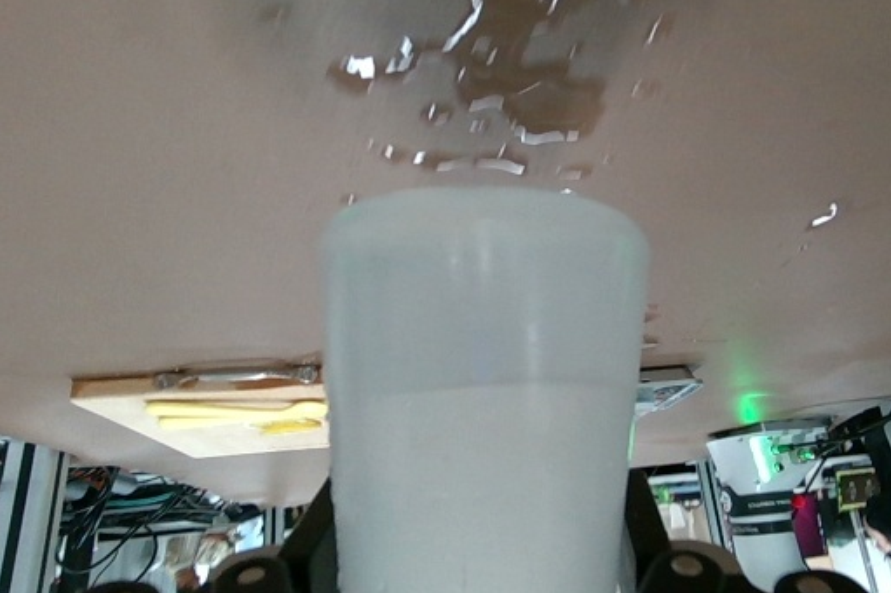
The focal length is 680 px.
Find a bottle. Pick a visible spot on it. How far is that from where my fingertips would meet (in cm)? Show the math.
Where the fingertips would meet: at (487, 496), depth: about 16.4 cm
Bottle: at (485, 388), depth: about 11.7 cm
Ahead = object depth - fingertip depth = 11.7 - 16.4 = -4.7 cm
Right of the fingertips: about 0.3 cm
Down from the fingertips: about -3.6 cm
Total distance = sqrt(ahead^2 + right^2 + down^2) = sqrt((-4.7)^2 + 0.3^2 + (-3.6)^2) = 5.9 cm
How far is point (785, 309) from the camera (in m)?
0.538
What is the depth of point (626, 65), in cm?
23.1
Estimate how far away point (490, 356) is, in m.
0.117
